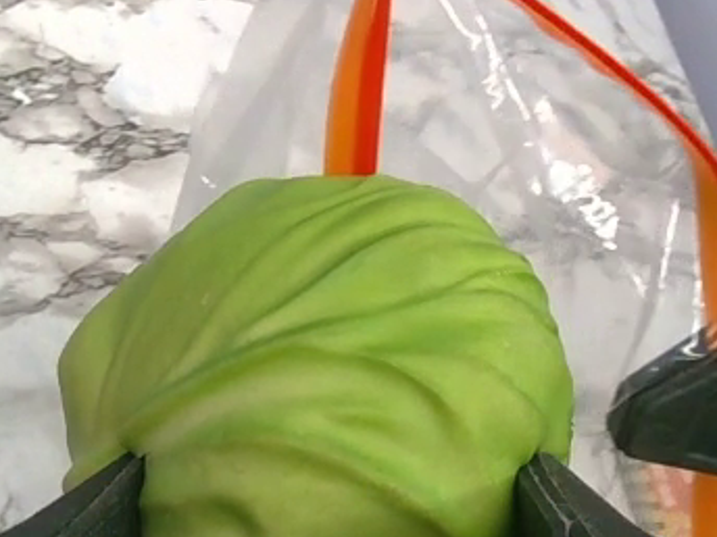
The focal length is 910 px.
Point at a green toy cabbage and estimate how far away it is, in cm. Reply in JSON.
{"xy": [317, 450], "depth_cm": 12.2}
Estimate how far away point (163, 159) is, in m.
0.45
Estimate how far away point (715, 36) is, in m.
0.87
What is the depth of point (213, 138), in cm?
47.0
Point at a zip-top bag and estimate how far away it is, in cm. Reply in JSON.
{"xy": [484, 75], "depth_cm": 63.0}
